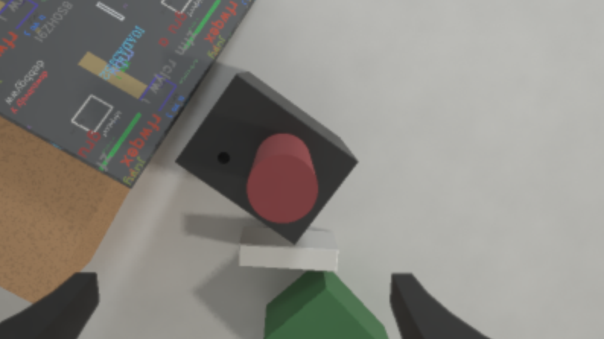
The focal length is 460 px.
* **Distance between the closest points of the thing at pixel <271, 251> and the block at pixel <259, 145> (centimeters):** 2 centimetres
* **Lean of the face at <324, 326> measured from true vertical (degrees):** 90°
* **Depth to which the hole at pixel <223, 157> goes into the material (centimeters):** 1 centimetre
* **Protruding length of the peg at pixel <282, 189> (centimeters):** 5 centimetres
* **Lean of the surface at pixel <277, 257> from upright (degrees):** 90°
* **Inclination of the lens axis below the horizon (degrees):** 77°
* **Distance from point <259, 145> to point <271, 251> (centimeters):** 8 centimetres
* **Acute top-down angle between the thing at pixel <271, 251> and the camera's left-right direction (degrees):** 4°
